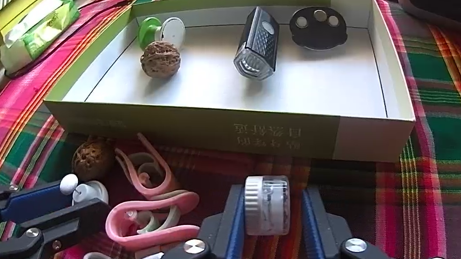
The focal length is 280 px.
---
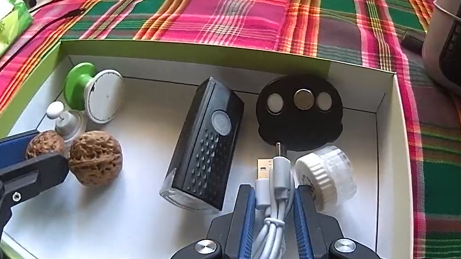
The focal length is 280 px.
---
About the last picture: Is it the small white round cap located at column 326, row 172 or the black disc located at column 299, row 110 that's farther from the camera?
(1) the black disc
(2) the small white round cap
(1) the black disc
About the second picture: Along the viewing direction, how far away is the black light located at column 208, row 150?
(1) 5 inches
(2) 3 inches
(1) 5 inches
